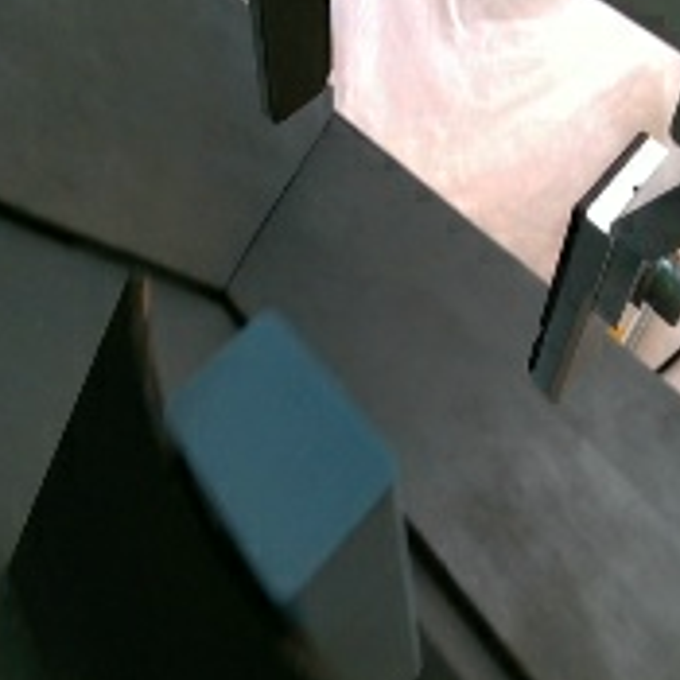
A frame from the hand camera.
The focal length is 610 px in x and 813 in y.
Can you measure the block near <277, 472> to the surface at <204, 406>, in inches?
0.9 inches
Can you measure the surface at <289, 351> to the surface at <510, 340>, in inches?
12.5 inches
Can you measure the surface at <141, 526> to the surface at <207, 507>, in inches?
0.8 inches
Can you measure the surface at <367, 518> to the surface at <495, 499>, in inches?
10.1 inches
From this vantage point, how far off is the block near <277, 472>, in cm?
13.1 centimeters
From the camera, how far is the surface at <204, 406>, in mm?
143 millimeters
